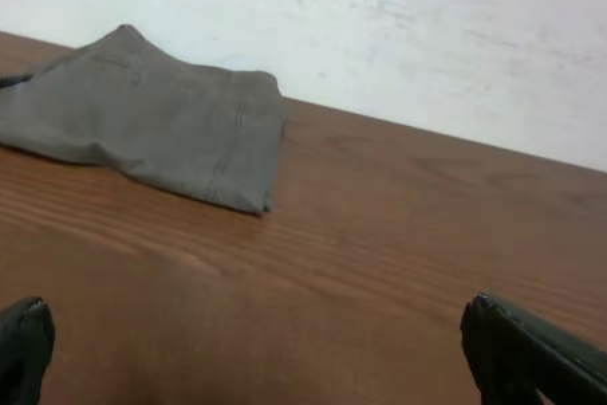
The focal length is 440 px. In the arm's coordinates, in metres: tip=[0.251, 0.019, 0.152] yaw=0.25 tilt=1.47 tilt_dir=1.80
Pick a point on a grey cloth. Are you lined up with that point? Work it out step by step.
Grey cloth: at (138, 111)
Spot straight below the gripper: below the image
Gap right in the image ≈ -0.095 m
Gap up in the image ≈ 0.330 m
Image right, in the arm's axes = (cos(yaw), sin(yaw)) = (cos(0.25), sin(0.25)) = (0.969, 0.247)
Image up, in the arm's axes = (-sin(yaw), cos(yaw)) = (-0.247, 0.969)
Move = gap right × image right + gap up × image up = -0.095 × (0.969, 0.247) + 0.330 × (-0.247, 0.969) = (-0.174, 0.296) m
New position = tip + move = (0.251, 0.019) + (-0.174, 0.296) = (0.077, 0.315) m
Length of the move = √((-0.174)² + 0.296²) = 0.343 m
Lined up (within 0.02 m)? 0.343 ≥ 0.02, so no
